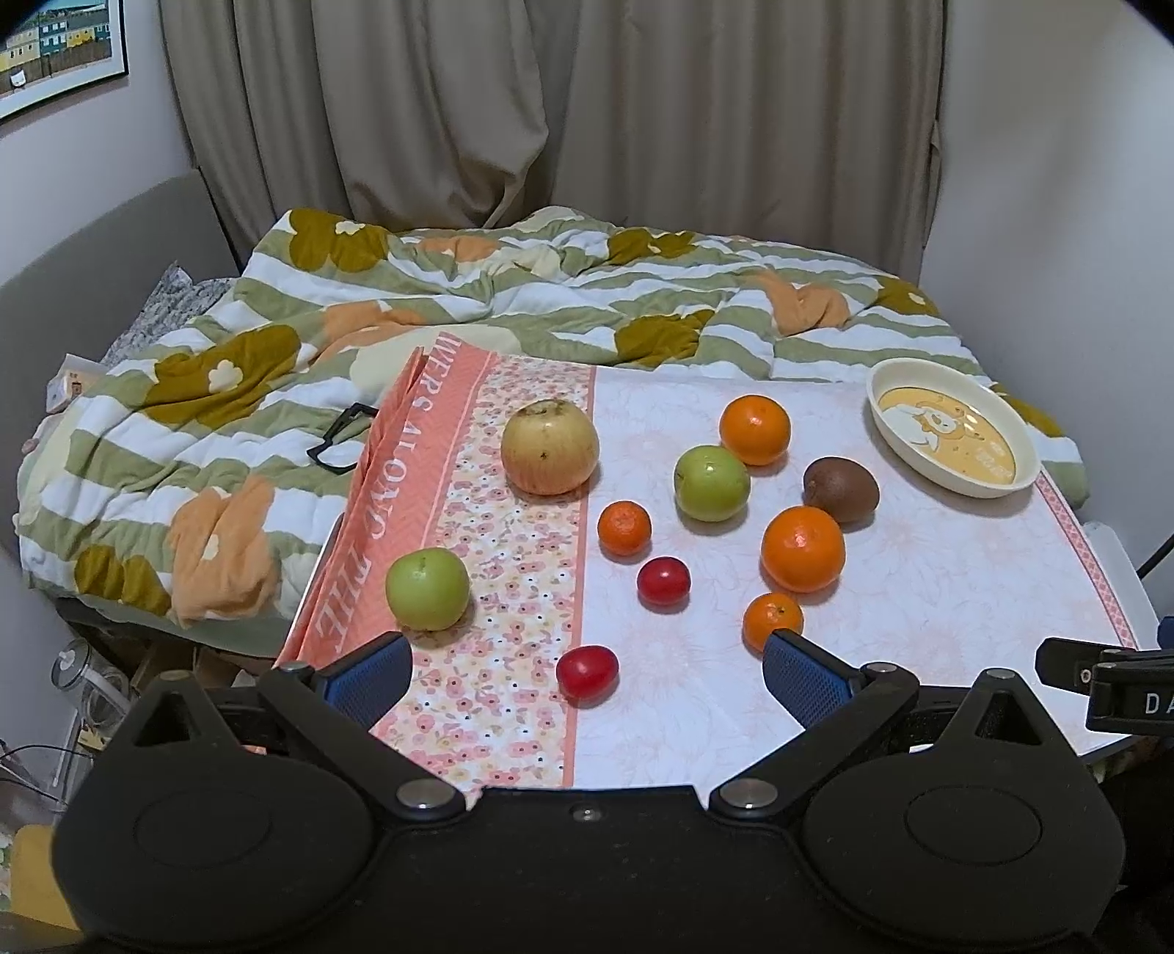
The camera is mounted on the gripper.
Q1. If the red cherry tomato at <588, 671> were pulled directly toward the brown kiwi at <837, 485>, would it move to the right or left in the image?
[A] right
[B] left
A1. [A] right

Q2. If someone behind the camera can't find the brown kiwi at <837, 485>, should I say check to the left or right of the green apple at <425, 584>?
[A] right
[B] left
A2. [A] right

